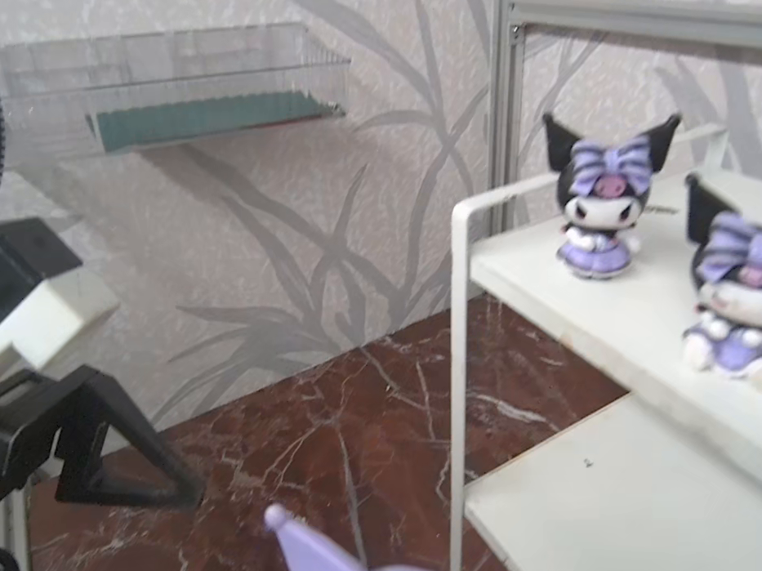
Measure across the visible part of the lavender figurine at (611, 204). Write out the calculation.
Physical span ≈ 5.4 cm
Endpoints: (611, 145), (611, 277)
Span in pixels = 277 − 145 = 132 px
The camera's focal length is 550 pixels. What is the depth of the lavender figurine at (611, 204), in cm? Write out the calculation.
Depth = focal length × physical span ÷ span in pixels = 550 × 5.4 ÷ 132 = 22.5 cm
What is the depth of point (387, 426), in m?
0.66
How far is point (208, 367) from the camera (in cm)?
75.5
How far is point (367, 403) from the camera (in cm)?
69.7
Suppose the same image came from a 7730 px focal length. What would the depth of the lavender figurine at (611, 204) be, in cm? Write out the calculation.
Depth = focal length × physical span ÷ span in pixels = 7730 × 5.4 ÷ 132 = 316.2 cm
